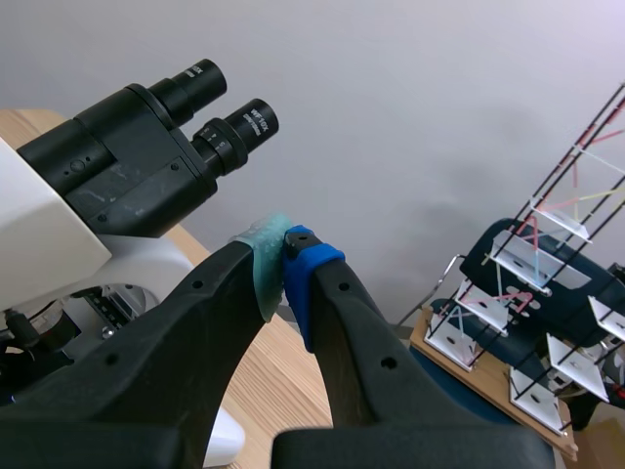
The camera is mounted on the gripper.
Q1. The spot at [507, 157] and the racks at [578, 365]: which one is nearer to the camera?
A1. the racks at [578, 365]

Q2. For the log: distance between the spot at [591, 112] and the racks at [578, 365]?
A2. approximately 72.1 cm

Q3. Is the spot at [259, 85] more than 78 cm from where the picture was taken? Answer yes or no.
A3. yes

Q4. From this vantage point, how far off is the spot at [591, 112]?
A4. approximately 110.0 cm

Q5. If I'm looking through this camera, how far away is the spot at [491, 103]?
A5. approximately 109.1 cm

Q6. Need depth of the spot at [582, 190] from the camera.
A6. approximately 118.2 cm

